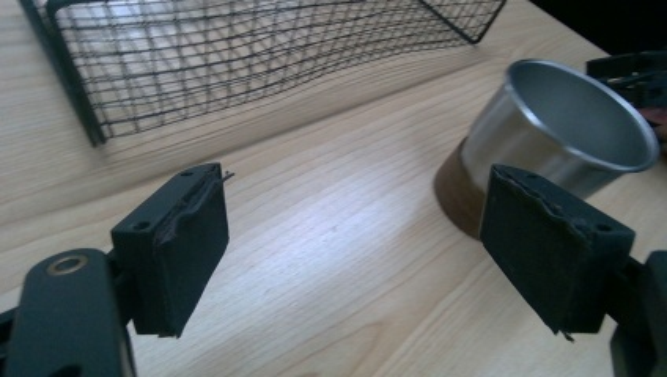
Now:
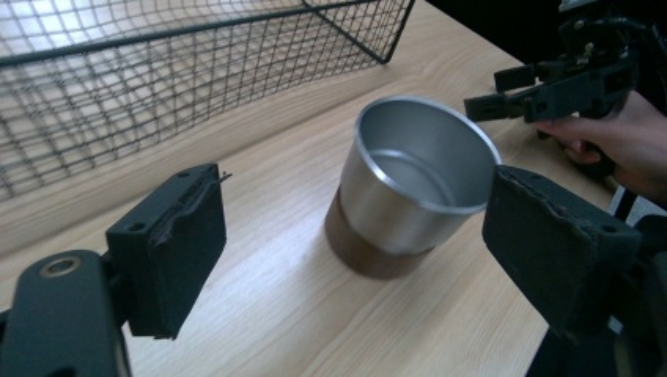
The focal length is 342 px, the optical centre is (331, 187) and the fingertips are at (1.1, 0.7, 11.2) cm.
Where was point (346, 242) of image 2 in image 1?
[464, 201]
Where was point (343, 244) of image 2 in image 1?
[460, 203]
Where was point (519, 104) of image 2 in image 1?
[628, 89]
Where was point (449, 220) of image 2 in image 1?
[594, 175]
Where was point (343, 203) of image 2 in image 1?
[467, 160]
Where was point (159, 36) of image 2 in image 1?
out of view
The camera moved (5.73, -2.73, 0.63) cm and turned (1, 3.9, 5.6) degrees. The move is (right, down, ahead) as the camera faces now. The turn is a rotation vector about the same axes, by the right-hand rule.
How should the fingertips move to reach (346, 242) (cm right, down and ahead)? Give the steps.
Same point in image 1: (464, 201)
Lens distortion: small
With the camera's turn undone = (464, 201) rotated by (-1, -3.9, -5.6) degrees = (439, 195)
Parallax in x = 439 − 346 = 93 px
Pixels from centre = 439 − 331 = 108 px
Depth = (focal length × move right − pixels from centre × move ahead) ÷ parallax = (342 × 5.73 − 108 × 0.63) ÷ 93 = (1959.66 − 68.04) ÷ 93 = 1891.62 ÷ 93 = 20.3 cm
Right of the camera = (x − centre x) × depth ÷ focal length = (346 − 331) × 20.3 ÷ 342 = 0.9 cm
Down from the camera = (y − centre y) × depth ÷ focal length = (242 − 187) × 20.3 ÷ 342 = 3.3 cm
Offset = (right, down, depth) − fingertips = (0.9, 3.3, 20.3) − (1.1, 0.7, 11.2) = (-0.2, 2.6, 9.1) cm
Would closing now pinch that exact spot? no
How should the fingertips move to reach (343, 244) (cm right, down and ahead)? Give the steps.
Same point in image 1: (460, 203)
Lens distortion: small
With the camera's turn undone = (460, 203) rotated by (-1, -3.9, -5.6) degrees = (435, 197)
Parallax in x = 435 − 343 = 92 px
Pixels from centre = 435 − 331 = 104 px
Depth = (focal length × move right − pixels from centre × move ahead) ÷ parallax = (342 × 5.73 − 104 × 0.63) ÷ 92 = (1959.66 − 65.52) ÷ 92 = 1894.14 ÷ 92 = 20.6 cm
Right of the camera = (x − centre x) × depth ÷ focal length = (343 − 331) × 20.6 ÷ 342 = 0.7 cm
Down from the camera = (y − centre y) × depth ÷ focal length = (244 − 187) × 20.6 ÷ 342 = 3.4 cm
Offset = (right, down, depth) − fingertips = (0.7, 3.4, 20.6) − (1.1, 0.7, 11.2) = (-0.4, 2.7, 9.4) cm
Would closing now pinch that exact spot? no
